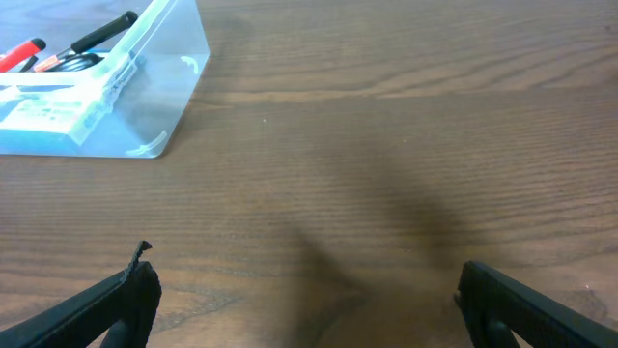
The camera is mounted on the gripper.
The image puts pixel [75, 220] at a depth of 25 cm.
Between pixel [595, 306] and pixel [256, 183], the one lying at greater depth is pixel [256, 183].
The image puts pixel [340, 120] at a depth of 28 cm.
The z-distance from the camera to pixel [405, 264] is 20 cm.
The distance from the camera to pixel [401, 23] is 37 cm.
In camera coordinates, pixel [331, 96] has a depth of 30 cm.
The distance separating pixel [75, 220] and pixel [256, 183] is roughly 15 cm.
